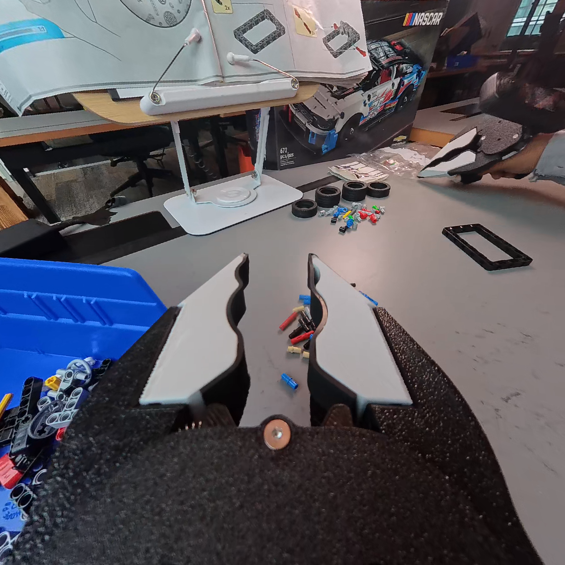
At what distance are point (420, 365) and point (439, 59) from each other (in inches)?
144.61

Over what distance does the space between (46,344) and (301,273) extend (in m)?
0.252

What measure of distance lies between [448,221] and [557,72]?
346.9 centimetres

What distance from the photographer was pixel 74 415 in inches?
6.30

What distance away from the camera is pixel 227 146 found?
2.325 m

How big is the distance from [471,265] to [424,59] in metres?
0.528

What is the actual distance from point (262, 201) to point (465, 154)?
35.1 centimetres

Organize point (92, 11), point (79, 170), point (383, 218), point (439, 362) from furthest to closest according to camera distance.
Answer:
point (79, 170) → point (383, 218) → point (92, 11) → point (439, 362)

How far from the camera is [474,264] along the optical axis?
291 mm

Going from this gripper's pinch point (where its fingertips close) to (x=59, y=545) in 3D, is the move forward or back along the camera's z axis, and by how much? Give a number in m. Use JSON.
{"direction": "back", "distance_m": 0.114}

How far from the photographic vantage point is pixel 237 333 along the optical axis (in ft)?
0.273

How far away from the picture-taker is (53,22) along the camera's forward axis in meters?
0.224

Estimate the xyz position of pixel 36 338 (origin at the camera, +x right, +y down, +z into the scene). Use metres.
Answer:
(-0.211, 0.048, 0.203)

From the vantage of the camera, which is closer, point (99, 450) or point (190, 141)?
point (99, 450)

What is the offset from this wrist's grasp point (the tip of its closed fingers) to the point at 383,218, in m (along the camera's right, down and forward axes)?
(0.162, -0.087, 0.226)

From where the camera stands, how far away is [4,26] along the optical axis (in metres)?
0.219

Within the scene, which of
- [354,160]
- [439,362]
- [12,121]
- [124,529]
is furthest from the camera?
[12,121]

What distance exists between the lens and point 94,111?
255 millimetres

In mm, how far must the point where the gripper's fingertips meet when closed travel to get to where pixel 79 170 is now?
3749

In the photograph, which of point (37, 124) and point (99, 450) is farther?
point (37, 124)

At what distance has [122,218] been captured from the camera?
1.347 ft

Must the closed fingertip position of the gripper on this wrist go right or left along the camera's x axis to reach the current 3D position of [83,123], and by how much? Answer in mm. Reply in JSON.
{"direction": "left", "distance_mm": 1009}

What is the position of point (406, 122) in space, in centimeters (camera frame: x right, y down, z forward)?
(31.6, -40.6, 60.2)

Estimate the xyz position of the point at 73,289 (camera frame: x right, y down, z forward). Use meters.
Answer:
(-0.140, 0.004, 0.158)

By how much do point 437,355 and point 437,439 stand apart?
18.4 cm

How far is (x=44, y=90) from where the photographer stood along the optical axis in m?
0.238

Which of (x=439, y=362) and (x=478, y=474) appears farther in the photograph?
(x=439, y=362)
